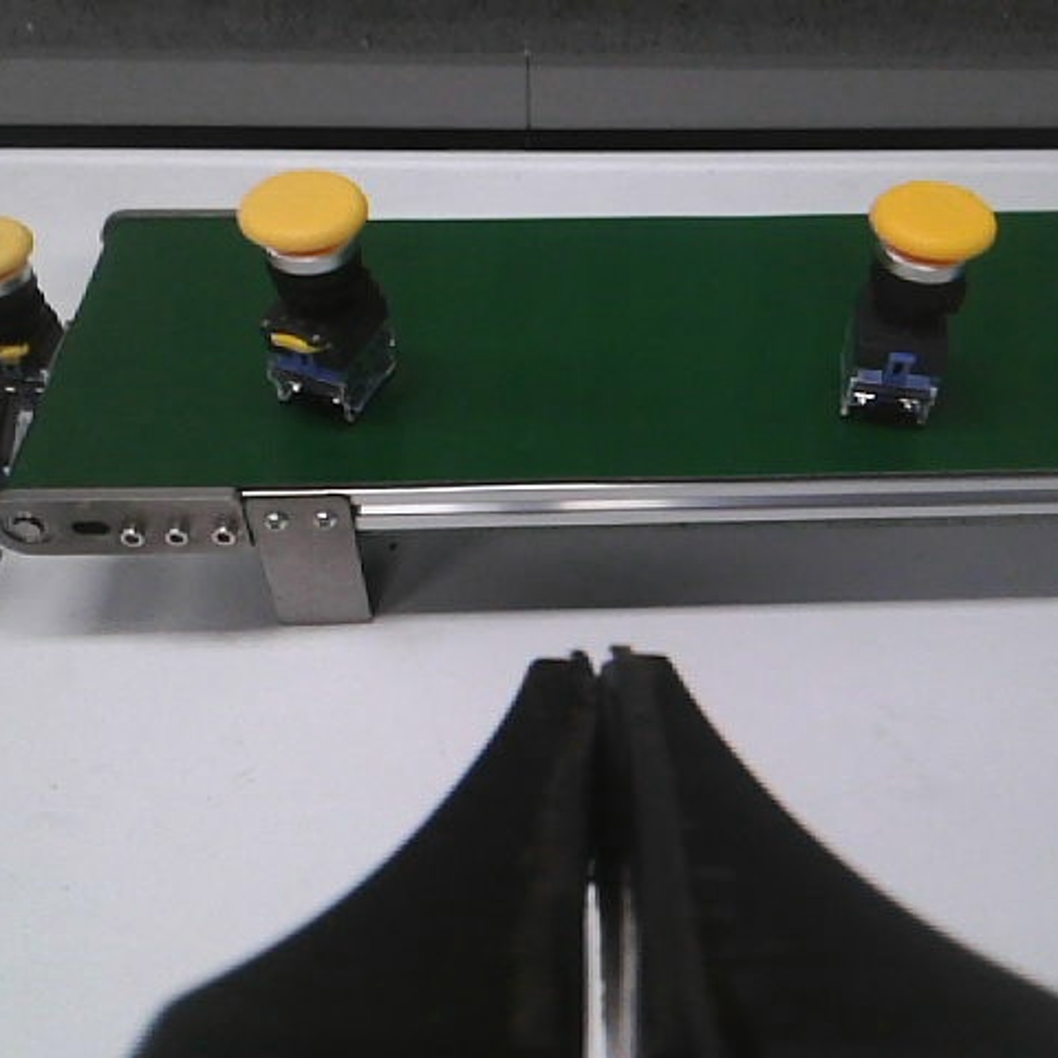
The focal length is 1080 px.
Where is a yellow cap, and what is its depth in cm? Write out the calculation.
Position in the image: (935, 221)
Edges: (871, 221), (995, 221)
Span in the image = 995 − 871 = 124 px
Physical span ≈ 3.8 cm
Depth = focal length × physical span / span in the image = 1080 × 3.8 / 124 = 33.1 cm
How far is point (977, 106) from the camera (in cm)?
61.2
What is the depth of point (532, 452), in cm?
36.1
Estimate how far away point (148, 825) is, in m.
0.342
